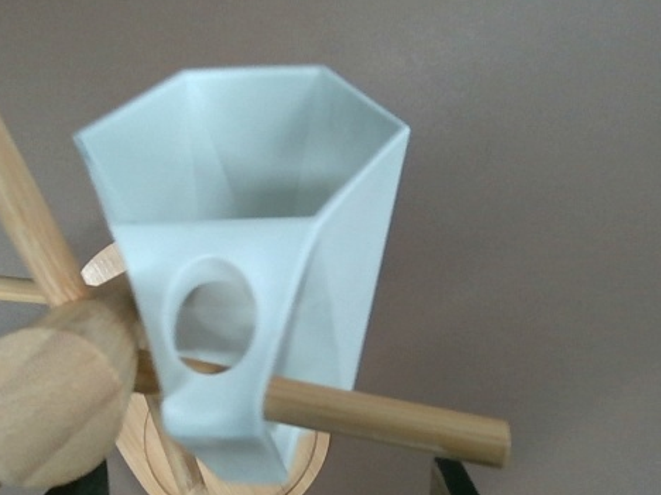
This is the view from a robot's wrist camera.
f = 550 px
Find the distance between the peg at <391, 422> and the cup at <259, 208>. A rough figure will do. 9 centimetres
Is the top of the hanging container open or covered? Its top is open.
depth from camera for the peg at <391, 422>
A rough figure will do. 11 centimetres
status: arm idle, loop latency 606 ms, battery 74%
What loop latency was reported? 606 ms
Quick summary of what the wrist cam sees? A pale, angular, open-topped container with a round hole hangs on a wooden peg of a stand, above a plain grey-brown surface.
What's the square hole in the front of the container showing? The hole is round, not square.
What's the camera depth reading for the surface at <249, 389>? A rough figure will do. 11 centimetres
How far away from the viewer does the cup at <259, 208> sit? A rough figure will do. 18 centimetres
